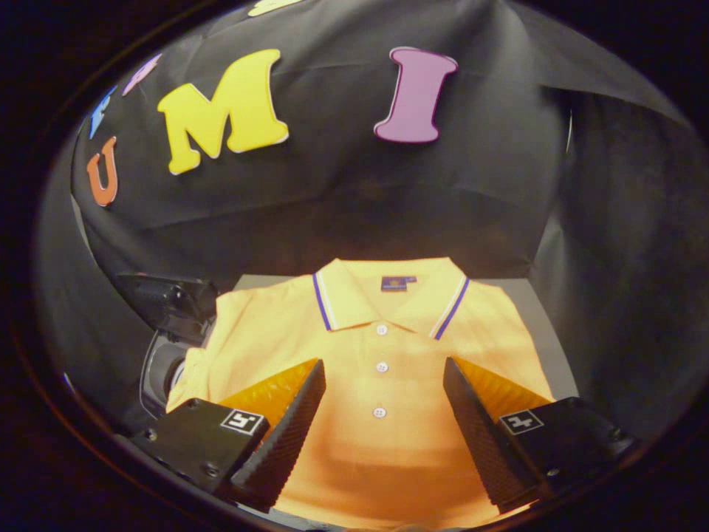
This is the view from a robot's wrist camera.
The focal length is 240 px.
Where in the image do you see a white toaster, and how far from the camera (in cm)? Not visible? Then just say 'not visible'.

not visible

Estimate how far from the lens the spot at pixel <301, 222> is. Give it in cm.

60.5 cm

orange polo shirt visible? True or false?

true

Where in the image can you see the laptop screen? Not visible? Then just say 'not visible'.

not visible

